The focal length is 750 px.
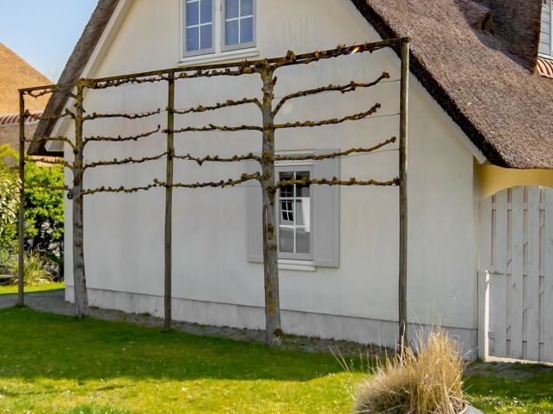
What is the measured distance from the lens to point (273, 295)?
31.7 feet

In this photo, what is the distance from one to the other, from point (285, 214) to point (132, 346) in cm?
277

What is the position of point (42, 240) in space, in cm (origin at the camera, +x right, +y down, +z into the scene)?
(-564, 80, 1875)

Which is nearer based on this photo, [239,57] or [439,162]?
[439,162]

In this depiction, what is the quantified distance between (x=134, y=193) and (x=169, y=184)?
2.07 metres

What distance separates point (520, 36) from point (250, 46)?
421 cm

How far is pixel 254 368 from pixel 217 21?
5.55m

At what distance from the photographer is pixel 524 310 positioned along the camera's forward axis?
27.8 ft

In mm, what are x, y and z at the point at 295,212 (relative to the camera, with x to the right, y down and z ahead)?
(276, 74, 10828)

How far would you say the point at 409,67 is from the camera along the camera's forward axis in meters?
8.90

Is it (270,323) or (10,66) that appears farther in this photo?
(10,66)

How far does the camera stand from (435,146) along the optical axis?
360 inches

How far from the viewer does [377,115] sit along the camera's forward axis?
9699mm

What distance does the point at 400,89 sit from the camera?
883 centimetres

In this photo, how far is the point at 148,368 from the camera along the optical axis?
29.3 feet

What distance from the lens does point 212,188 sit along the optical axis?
11.8 metres

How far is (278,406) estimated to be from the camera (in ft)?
23.7

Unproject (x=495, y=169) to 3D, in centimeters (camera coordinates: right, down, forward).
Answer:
(262, -45, 886)

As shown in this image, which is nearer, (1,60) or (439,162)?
(439,162)

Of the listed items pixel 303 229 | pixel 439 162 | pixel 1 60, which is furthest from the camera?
pixel 1 60

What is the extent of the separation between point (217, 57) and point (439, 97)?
431 centimetres

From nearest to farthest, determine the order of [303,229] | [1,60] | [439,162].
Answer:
[439,162] < [303,229] < [1,60]

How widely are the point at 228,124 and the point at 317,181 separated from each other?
8.69ft
